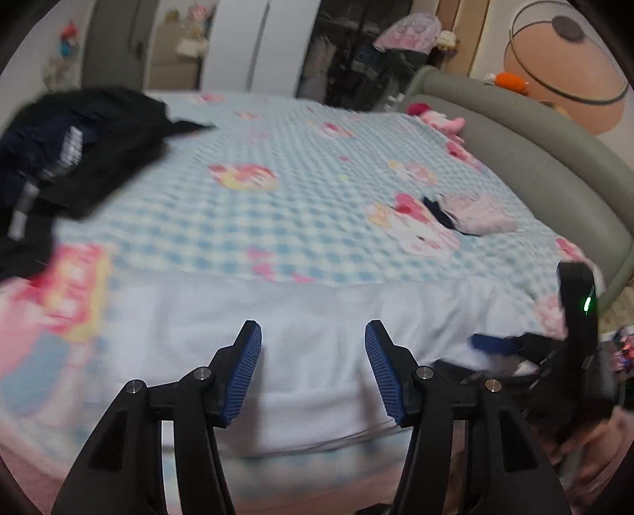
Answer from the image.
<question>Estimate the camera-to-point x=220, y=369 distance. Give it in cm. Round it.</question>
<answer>About 8 cm.</answer>
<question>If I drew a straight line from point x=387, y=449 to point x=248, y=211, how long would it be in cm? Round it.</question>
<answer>My estimate is 29 cm.</answer>
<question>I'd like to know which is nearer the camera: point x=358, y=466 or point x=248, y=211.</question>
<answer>Point x=358, y=466 is in front.</answer>
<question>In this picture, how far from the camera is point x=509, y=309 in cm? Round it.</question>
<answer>Approximately 22 cm.</answer>
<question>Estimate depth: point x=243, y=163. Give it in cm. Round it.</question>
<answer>43 cm or so.</answer>
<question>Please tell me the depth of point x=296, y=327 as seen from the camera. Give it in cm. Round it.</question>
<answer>Its depth is about 16 cm.</answer>
